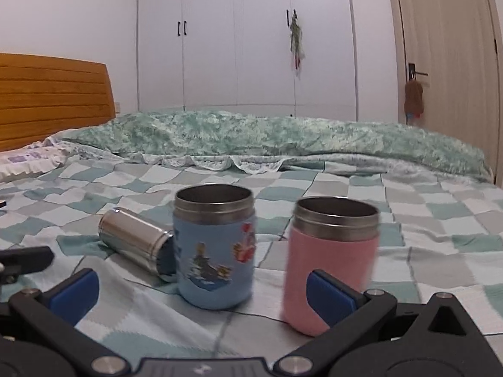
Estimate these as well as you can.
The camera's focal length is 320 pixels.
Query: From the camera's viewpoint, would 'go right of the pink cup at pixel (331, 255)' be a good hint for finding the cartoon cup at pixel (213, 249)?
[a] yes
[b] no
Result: b
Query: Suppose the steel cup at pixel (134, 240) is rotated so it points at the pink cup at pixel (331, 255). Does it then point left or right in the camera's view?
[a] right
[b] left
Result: a
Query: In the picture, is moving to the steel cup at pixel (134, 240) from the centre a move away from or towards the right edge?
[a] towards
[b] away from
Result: b
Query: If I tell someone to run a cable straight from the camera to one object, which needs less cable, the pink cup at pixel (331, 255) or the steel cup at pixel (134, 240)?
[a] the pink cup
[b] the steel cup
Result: a
